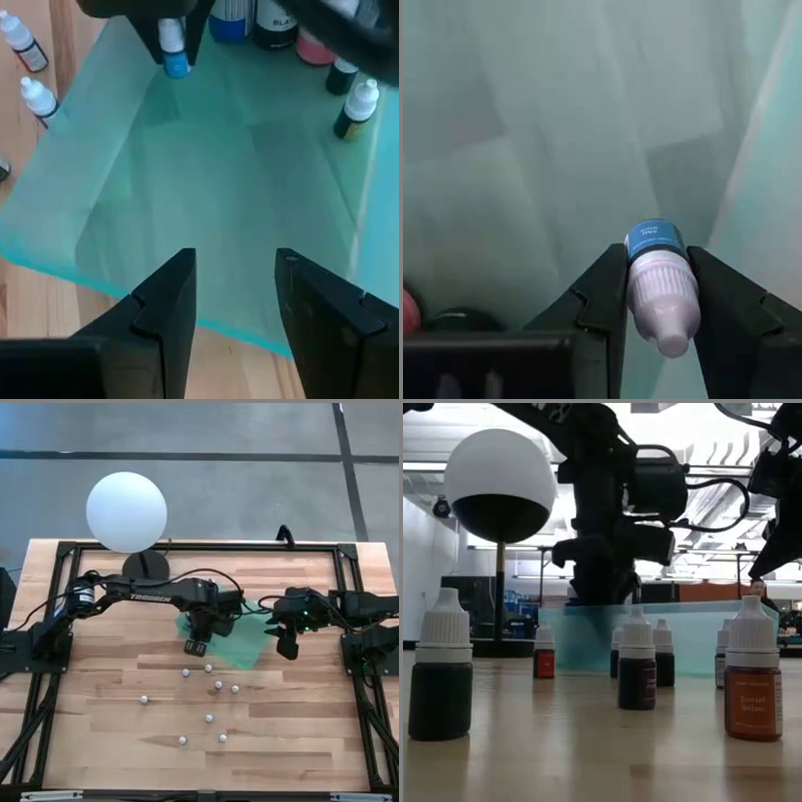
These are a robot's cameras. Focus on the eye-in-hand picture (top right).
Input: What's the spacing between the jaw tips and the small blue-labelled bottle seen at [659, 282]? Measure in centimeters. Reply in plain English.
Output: The separation between the fingertips and the small blue-labelled bottle seen at [659, 282] measures 2.8 centimeters.
